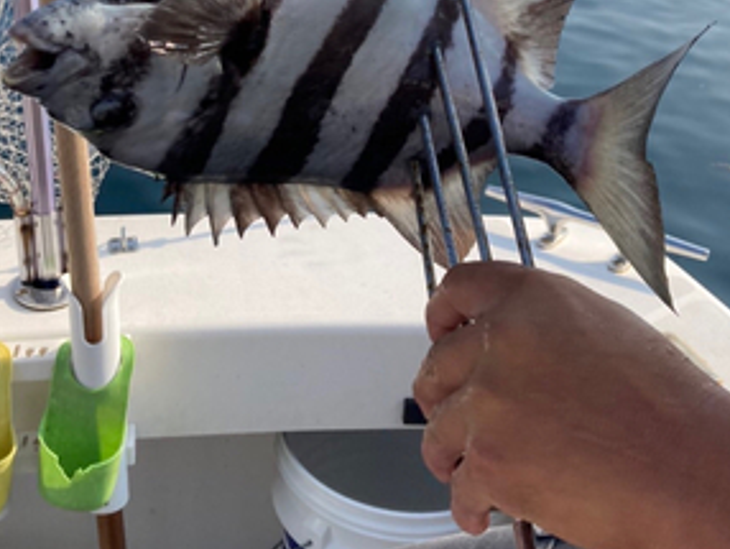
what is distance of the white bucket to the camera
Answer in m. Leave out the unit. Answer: 1.54
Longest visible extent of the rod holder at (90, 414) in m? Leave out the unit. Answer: 0.25
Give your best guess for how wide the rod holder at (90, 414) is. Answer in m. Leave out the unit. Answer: 0.09
